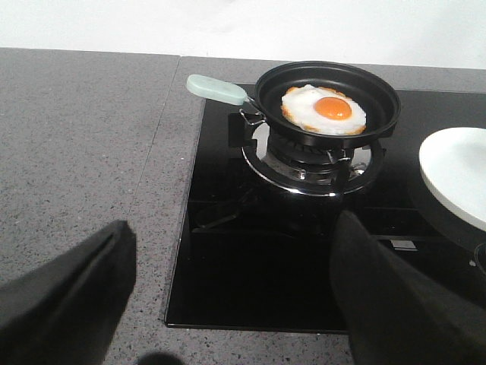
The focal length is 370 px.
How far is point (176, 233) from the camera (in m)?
0.383
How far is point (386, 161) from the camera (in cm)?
47.5
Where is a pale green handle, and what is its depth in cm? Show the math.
Pixel: (208, 87)
Edge pixels: (187, 82), (246, 98)
Span in the image = √((246 - 187)² + (98 - 82)²) = 61 px
Physical span ≈ 6.4 cm
Depth = focal length · physical span / span in the image = 370 · 6.4 / 61 = 38.8 cm
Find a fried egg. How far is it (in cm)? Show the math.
Pixel: (321, 110)
Edge pixels: (282, 102), (365, 119)
Span in the image = √((365 - 282)² + (119 - 102)²) = 85 px
Physical span ≈ 9.5 cm
Depth = focal length · physical span / span in the image = 370 · 9.5 / 85 = 41.4 cm
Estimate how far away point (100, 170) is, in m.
0.450
